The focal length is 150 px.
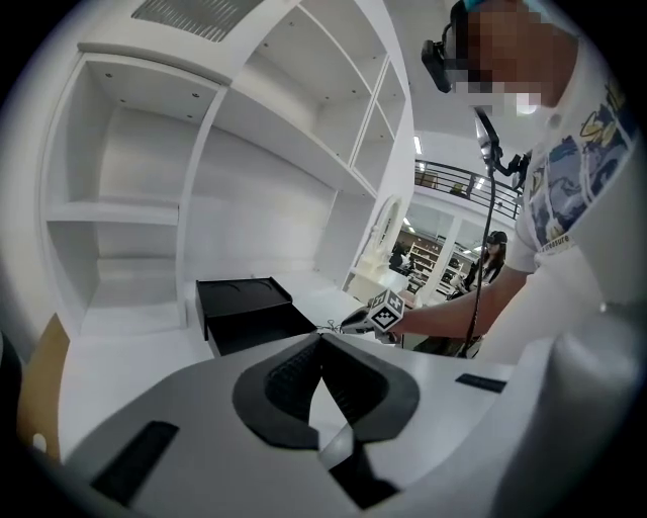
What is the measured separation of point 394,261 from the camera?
3.25 meters

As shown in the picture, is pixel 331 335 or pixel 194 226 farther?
pixel 194 226

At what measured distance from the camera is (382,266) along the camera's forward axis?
1616 millimetres

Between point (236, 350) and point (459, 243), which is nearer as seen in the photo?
point (236, 350)

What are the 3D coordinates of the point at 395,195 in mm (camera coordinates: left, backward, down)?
(-783, -1450, -676)

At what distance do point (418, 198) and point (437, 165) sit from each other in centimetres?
118.1

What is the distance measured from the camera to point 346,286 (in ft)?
4.59

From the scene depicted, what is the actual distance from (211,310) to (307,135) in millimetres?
461

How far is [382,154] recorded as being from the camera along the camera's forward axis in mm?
640

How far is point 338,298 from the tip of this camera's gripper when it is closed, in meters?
0.61

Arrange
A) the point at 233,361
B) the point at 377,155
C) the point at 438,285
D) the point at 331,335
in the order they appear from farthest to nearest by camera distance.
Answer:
the point at 438,285
the point at 377,155
the point at 331,335
the point at 233,361

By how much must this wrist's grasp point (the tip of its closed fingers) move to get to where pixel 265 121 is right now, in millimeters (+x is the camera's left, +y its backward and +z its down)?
(136, -156, -369)

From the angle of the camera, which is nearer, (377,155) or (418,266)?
(377,155)

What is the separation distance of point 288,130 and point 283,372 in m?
0.43

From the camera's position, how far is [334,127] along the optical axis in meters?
0.47

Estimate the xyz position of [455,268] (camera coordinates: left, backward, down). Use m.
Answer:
(-3.698, -3.423, 0.248)

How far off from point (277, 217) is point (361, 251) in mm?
1023

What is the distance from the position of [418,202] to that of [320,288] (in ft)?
13.99

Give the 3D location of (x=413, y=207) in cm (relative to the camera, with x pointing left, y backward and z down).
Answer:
(-272.1, -397.2, -152.9)

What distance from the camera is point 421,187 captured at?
11.355 ft

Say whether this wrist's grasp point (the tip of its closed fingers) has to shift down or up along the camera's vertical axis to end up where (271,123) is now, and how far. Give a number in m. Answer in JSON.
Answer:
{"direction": "up", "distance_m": 0.366}

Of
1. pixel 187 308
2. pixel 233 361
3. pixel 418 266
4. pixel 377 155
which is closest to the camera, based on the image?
pixel 233 361

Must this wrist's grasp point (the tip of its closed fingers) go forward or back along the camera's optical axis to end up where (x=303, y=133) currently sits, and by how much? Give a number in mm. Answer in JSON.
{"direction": "forward", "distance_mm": 184}

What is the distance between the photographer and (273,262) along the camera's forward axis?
2.281 ft

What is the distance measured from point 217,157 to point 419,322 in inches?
29.47

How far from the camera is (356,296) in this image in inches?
53.60

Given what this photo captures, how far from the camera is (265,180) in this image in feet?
1.68
